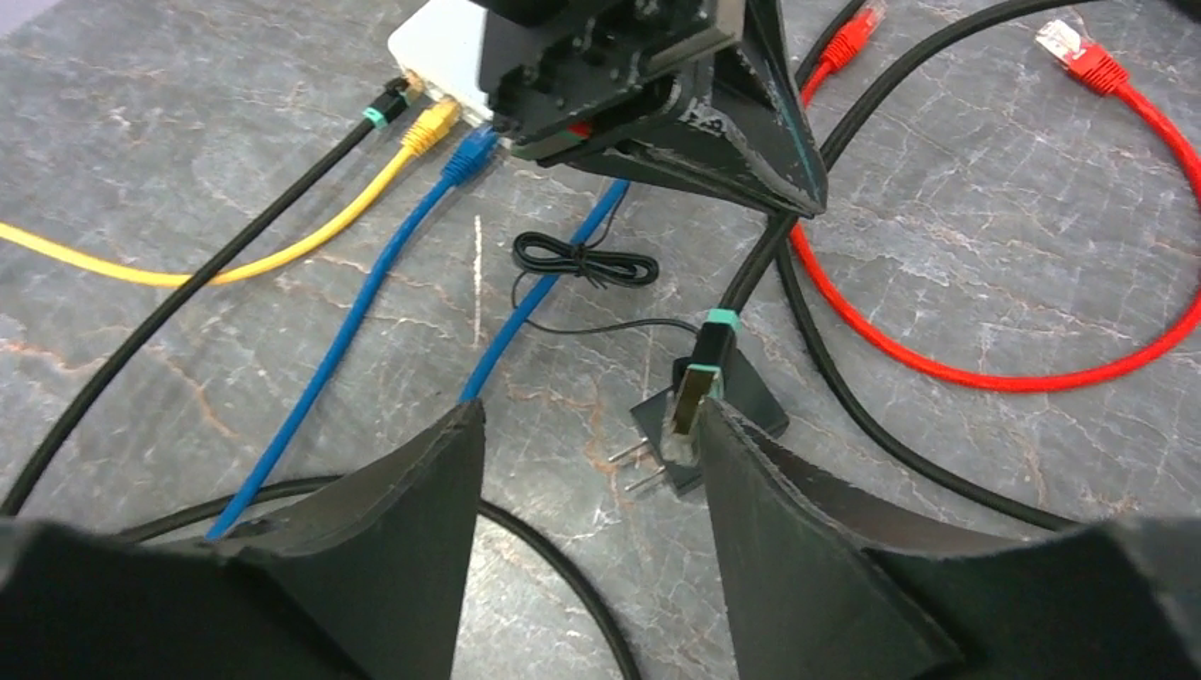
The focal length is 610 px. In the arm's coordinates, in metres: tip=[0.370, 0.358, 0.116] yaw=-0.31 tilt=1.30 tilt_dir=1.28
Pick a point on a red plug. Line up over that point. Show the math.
Red plug: pixel (1082, 55)
Where the gripper would land: (621, 490)
Gap right in the image ≈ 0.221 m
Gap up in the image ≈ 0.191 m
Image right, in the arm's axes = (cos(yaw), sin(yaw)) = (cos(-0.31), sin(-0.31)) = (0.952, -0.305)
Image up, in the arm's axes = (-sin(yaw), cos(yaw)) = (0.305, 0.952)
Move = gap right × image right + gap up × image up = 0.221 × (0.952, -0.305) + 0.191 × (0.305, 0.952) = (0.269, 0.114) m
New position = tip + move = (0.370, 0.358) + (0.269, 0.114) = (0.639, 0.472) m
Length of the move = √(0.269² + 0.114²) = 0.292 m
Lined up before the move (within 0.02 m)? 0.292 ≥ 0.02, so no
